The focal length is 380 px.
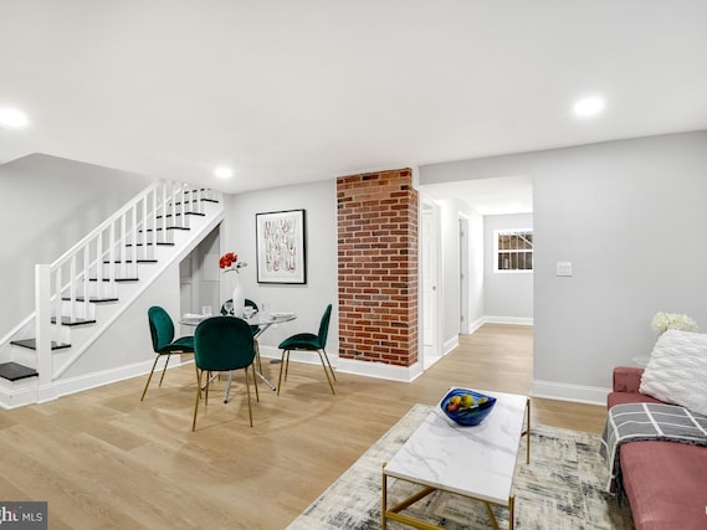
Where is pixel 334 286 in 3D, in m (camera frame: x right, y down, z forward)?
(-0.23, 0.27, 4.72)

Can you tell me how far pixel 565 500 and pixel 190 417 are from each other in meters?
2.75

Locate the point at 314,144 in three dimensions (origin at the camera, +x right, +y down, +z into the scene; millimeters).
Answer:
(-345, -1084, 3385)

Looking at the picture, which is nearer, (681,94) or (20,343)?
(681,94)

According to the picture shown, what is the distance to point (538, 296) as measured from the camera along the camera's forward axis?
142 inches

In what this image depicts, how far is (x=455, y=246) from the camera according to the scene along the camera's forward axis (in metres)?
5.81

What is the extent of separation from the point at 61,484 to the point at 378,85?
2.99m

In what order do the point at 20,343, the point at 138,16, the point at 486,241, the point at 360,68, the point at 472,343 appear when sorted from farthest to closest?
the point at 486,241
the point at 472,343
the point at 20,343
the point at 360,68
the point at 138,16

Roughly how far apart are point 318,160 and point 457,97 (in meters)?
1.82

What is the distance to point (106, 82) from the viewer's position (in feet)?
7.35

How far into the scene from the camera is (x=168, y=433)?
2850 millimetres

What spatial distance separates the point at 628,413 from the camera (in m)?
2.01

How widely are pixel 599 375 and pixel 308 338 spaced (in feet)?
9.00

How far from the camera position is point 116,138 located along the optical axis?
10.5 feet

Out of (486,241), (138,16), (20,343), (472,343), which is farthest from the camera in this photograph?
(486,241)

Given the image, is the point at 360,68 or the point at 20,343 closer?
the point at 360,68

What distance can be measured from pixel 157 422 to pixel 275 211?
9.79 feet

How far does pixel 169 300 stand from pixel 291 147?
2.76 meters

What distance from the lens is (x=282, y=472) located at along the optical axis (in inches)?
91.2

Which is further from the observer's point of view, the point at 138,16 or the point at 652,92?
the point at 652,92

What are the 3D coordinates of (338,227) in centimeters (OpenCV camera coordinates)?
(-18, -45, 450)

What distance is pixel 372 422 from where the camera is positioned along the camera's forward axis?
118 inches

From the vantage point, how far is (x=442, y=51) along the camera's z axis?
1901mm
